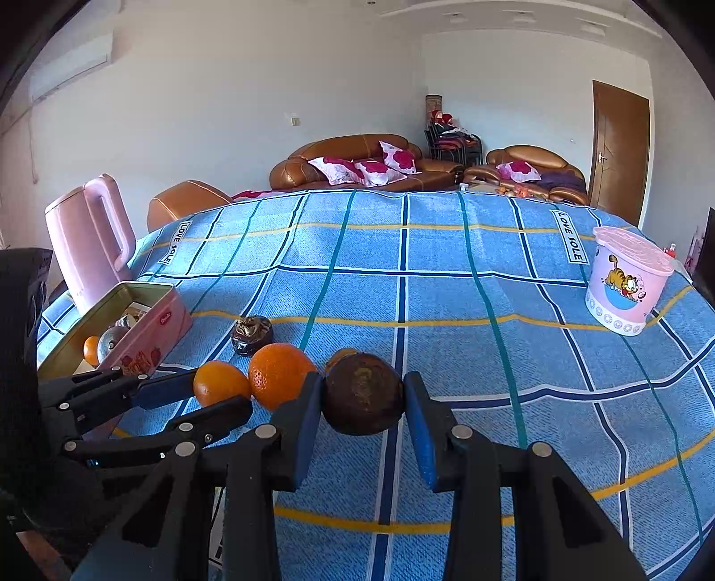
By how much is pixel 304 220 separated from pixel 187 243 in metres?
0.22

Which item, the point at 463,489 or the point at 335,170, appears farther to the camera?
the point at 335,170

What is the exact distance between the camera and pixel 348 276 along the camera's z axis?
0.29 m

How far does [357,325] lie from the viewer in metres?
0.23

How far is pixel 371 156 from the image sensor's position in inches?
104.13

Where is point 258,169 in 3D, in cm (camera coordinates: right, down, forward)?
(-96.0, -129.3, 221.0)

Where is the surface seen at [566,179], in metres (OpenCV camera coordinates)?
(2.401, -1.495, 2.262)

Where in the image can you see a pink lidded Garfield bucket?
(626, 281)

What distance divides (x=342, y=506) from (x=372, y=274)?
0.735ft

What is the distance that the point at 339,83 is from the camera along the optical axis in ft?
7.66

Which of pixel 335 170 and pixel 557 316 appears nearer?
pixel 557 316

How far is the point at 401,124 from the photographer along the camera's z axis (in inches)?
125.88

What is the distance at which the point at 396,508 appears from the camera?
0.369 ft

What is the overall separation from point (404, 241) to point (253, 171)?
2.44 metres

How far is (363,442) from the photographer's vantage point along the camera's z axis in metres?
0.15

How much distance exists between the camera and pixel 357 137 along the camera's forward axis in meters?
2.62

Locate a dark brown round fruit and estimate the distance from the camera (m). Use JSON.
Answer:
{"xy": [363, 393], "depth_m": 0.108}

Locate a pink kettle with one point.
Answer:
(90, 241)

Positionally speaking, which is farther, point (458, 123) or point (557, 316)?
point (458, 123)

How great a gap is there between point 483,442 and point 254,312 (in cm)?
24.6
